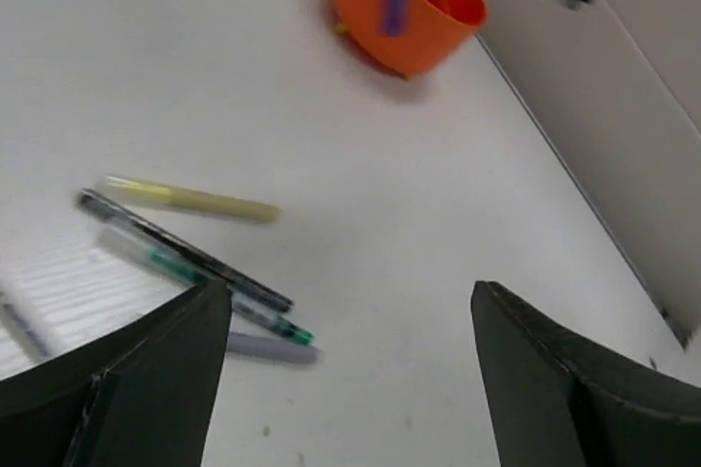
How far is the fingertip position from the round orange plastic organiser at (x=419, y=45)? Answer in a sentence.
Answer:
Right now, the round orange plastic organiser at (x=419, y=45) is 44.6 cm from the gripper tips.
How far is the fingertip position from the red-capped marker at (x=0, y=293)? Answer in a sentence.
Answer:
Right now, the red-capped marker at (x=0, y=293) is 20.8 cm from the gripper tips.
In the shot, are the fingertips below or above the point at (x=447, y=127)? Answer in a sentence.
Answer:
The fingertips appear below the point at (x=447, y=127) in the shot.
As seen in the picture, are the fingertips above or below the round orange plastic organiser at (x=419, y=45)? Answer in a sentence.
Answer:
The fingertips appear below the round orange plastic organiser at (x=419, y=45) in the picture.
